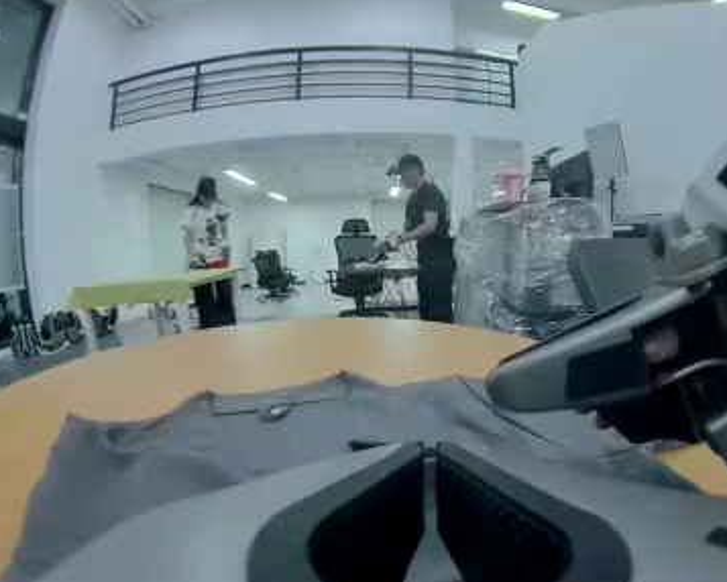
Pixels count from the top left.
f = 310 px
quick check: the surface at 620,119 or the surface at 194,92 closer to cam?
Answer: The surface at 620,119.
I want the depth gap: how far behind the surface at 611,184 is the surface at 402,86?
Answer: 2.0 m.
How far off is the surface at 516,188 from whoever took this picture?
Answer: 1.1 m.
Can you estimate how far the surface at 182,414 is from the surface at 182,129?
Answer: 4.9 m.
